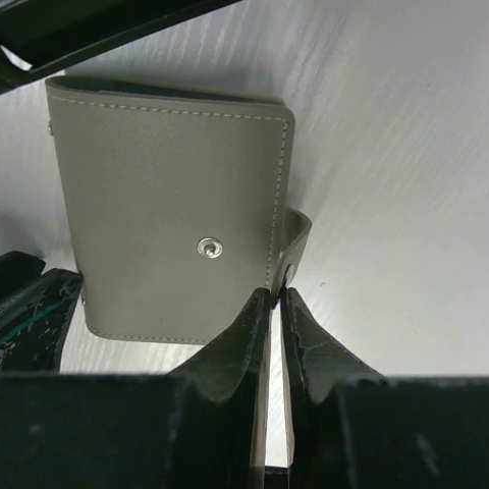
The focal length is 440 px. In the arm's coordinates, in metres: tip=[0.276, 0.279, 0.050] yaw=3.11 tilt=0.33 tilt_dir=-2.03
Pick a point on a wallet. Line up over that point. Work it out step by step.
Wallet: pixel (165, 205)
Spot straight below the gripper: (269, 270)
Error right in the image ≈ -0.034 m
Error up in the image ≈ 0.027 m
Image right, in the arm's axes = (cos(yaw), sin(yaw)) = (cos(3.11), sin(3.11)) = (-1.000, 0.032)
Image up, in the arm's axes = (-sin(yaw), cos(yaw)) = (-0.032, -1.000)
Move = error right · image right + error up · image up = -0.034 · (-1.000, 0.032) + 0.027 · (-0.032, -1.000) = (0.033, -0.028) m
Goal = tip + move = (0.276, 0.279) + (0.033, -0.028) = (0.309, 0.251) m
Length of the move = √(0.033² + (-0.028)²) = 0.043 m
Lined up before moving (within 0.02 m)? 0.043 ≥ 0.02, so no
